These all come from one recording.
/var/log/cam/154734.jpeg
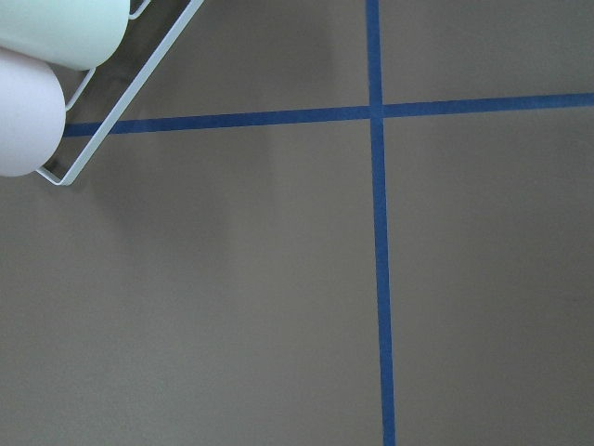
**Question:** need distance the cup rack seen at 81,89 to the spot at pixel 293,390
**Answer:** 287 mm

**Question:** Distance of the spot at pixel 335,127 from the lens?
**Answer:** 331 mm

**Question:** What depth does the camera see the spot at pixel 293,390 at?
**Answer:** 347 mm

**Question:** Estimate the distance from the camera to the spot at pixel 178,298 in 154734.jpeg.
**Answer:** 345 mm

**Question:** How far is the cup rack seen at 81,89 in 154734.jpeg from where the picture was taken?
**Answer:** 328 mm

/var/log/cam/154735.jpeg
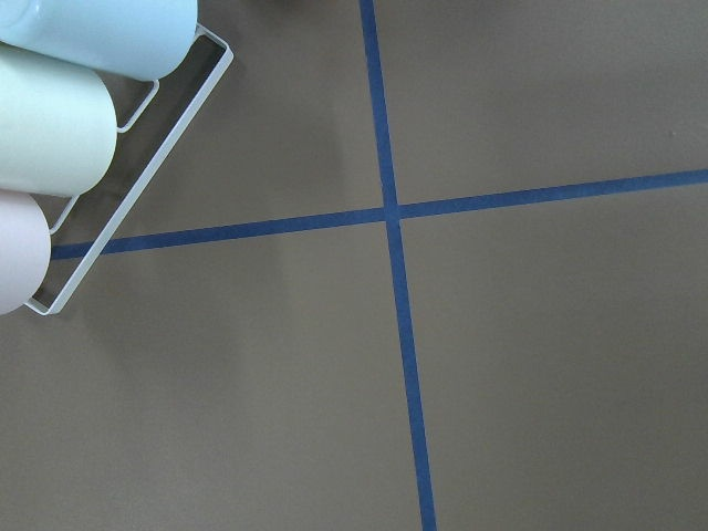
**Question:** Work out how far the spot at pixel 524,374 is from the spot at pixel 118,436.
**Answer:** 289 mm

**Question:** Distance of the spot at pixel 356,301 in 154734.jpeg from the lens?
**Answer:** 340 mm

